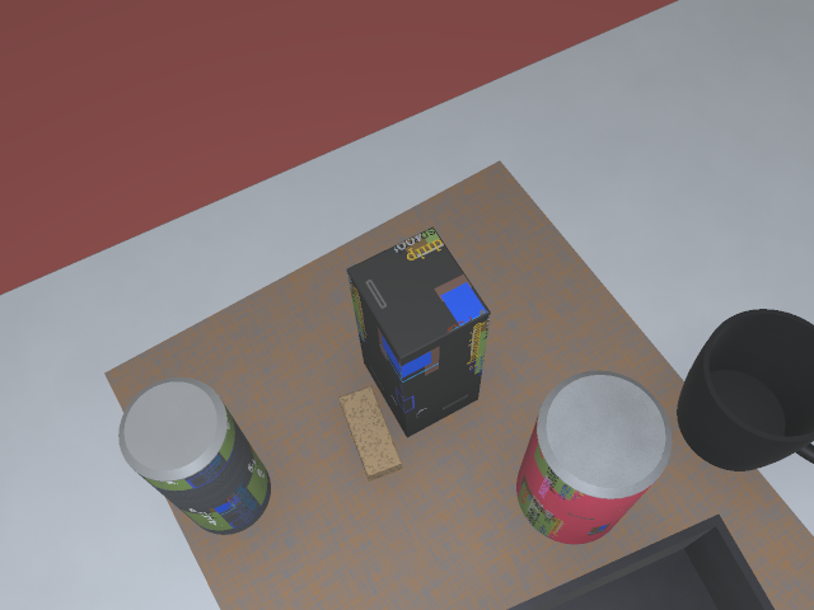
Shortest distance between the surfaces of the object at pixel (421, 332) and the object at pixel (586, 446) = 2 inches
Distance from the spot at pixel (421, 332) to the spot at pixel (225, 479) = 5 inches
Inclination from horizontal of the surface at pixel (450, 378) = 90°
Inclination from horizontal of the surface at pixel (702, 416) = 88°
